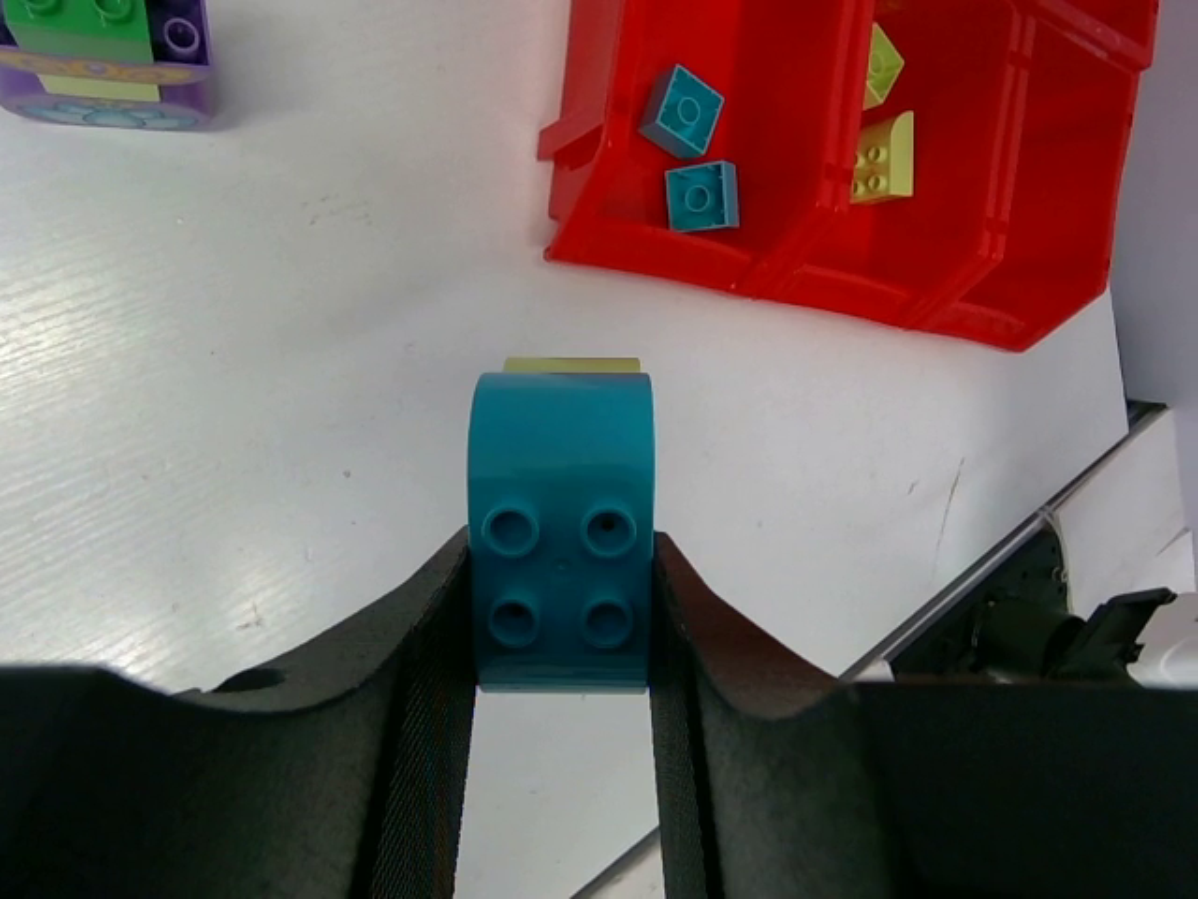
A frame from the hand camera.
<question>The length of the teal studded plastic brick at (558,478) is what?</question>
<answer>0.055 metres</answer>
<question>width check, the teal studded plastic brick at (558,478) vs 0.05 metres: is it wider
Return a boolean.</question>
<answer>false</answer>
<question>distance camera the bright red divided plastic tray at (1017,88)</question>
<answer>0.389 metres</answer>
